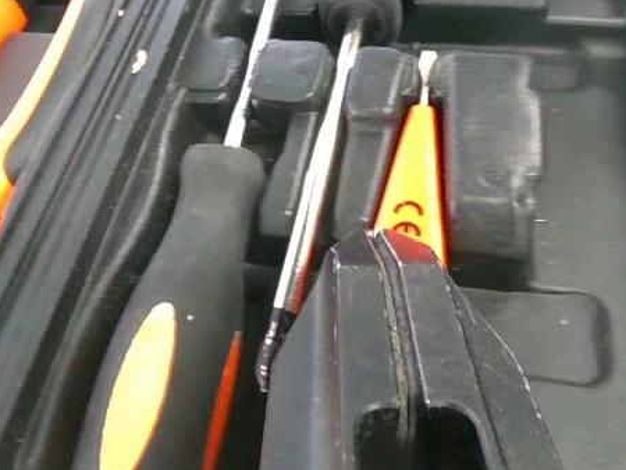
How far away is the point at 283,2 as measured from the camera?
15.5 centimetres

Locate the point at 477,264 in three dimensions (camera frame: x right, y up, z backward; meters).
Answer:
(0.034, -0.006, -0.111)

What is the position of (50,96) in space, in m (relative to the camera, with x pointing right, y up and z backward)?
(-0.063, 0.033, -0.132)

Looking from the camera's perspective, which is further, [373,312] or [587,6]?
[587,6]

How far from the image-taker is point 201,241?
0.361 ft

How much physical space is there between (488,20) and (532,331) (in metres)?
0.083

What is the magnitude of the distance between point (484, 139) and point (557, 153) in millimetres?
29

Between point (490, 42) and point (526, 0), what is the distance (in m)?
0.014

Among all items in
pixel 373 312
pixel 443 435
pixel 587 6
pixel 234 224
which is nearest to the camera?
pixel 443 435

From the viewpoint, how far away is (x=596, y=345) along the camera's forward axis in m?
0.109

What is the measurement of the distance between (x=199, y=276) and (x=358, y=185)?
1.51 inches

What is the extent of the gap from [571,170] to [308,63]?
0.223 feet

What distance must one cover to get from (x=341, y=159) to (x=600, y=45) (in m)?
0.080

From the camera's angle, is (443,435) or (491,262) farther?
(491,262)

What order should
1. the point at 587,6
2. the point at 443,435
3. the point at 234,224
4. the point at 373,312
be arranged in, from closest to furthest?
the point at 443,435 → the point at 373,312 → the point at 234,224 → the point at 587,6

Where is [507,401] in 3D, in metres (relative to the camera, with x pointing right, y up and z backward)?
(0.025, -0.021, -0.070)

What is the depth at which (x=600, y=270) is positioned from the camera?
11.6 cm

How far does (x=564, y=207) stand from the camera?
0.124 meters

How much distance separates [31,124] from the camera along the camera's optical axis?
0.423ft

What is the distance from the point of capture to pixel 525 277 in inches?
4.47

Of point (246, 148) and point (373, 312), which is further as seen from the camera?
point (246, 148)

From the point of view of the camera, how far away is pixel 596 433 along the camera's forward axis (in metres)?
0.101

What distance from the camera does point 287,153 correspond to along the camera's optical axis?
0.125 meters
